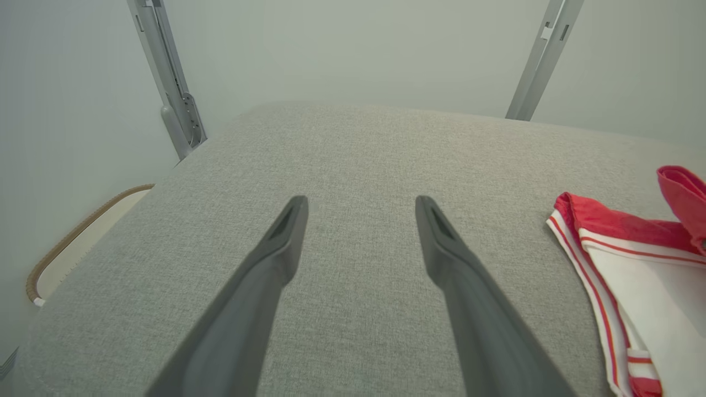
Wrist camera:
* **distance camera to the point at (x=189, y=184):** 30.3 cm
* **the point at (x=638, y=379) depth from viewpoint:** 15.7 cm
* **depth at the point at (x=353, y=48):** 71.6 cm
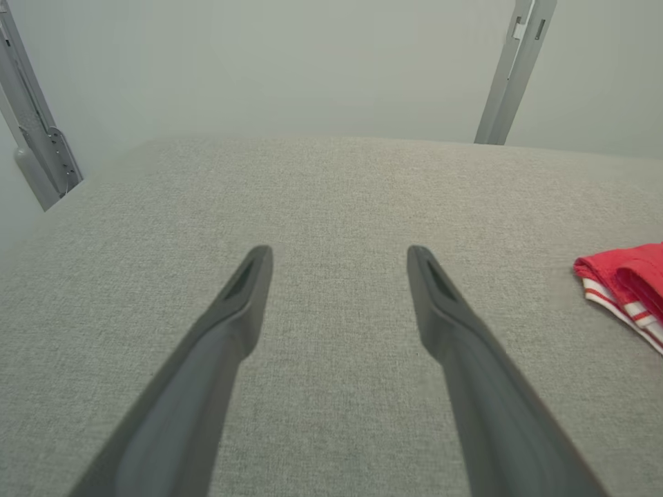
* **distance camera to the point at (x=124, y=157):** 41.6 cm
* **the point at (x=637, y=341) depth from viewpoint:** 21.7 cm
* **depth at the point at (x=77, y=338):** 20.6 cm
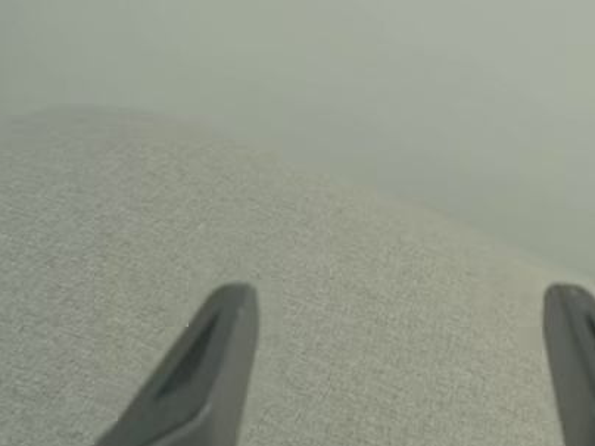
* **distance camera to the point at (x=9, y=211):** 37.9 cm
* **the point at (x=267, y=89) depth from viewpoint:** 81.3 cm
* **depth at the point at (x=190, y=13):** 80.3 cm
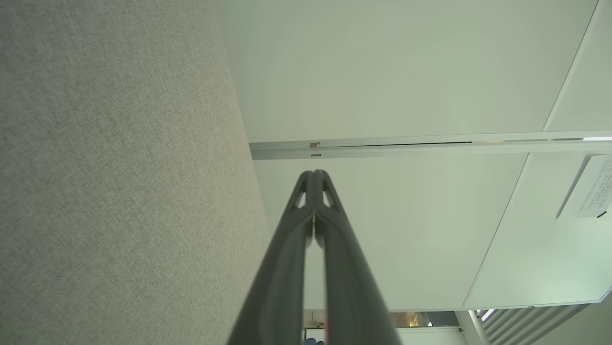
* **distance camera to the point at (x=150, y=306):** 19.9 cm
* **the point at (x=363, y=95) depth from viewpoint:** 71.6 cm
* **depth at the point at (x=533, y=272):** 98.1 cm
